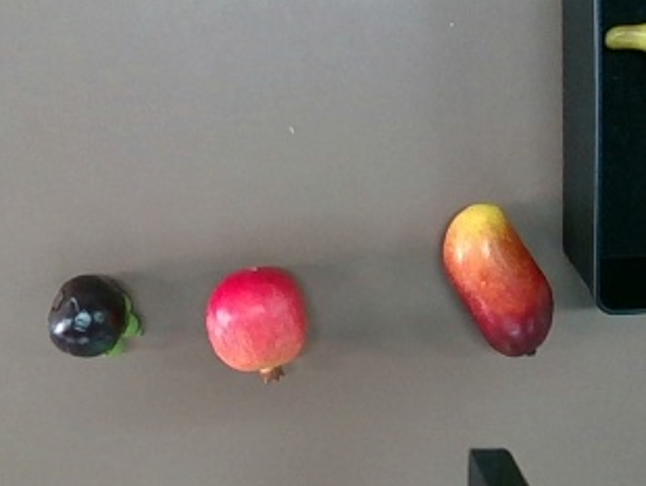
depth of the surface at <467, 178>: 636 mm
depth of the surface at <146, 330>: 662 mm
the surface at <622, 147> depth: 632 mm
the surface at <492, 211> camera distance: 610 mm
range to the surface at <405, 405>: 681 mm
